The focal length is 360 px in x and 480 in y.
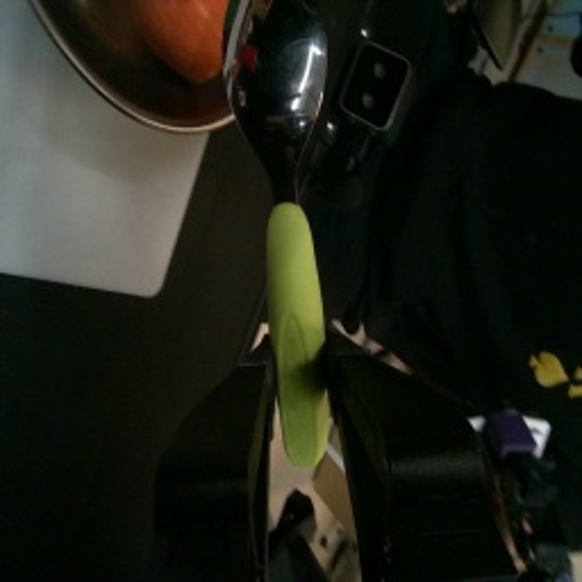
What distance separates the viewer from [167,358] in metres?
0.250

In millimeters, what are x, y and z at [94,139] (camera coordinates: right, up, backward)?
(-91, 55, -168)

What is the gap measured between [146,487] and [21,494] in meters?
0.091

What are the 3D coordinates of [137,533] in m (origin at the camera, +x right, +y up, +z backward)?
(-0.124, -0.150, -0.294)

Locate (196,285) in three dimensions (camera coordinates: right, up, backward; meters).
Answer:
(-0.061, 0.004, -0.246)

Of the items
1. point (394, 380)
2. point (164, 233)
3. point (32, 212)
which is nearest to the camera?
point (394, 380)

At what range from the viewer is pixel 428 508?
0.231 ft

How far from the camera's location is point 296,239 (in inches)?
4.59

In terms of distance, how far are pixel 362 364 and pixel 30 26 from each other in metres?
0.160

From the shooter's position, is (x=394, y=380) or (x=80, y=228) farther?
(x=80, y=228)

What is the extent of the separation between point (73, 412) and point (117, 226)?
0.093 meters

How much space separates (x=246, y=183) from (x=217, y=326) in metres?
0.085

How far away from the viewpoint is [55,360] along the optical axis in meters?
0.194

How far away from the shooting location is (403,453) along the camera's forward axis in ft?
0.236

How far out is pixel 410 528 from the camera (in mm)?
69

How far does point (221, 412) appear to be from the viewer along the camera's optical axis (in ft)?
0.290

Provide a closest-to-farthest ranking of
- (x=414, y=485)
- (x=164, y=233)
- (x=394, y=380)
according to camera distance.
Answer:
(x=414, y=485) → (x=394, y=380) → (x=164, y=233)

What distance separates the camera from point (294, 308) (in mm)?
115

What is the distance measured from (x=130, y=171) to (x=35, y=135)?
43 mm

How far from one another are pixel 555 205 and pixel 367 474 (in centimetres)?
46.0

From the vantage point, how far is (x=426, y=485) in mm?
71

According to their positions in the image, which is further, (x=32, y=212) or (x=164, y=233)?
(x=164, y=233)

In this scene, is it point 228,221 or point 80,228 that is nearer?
point 80,228
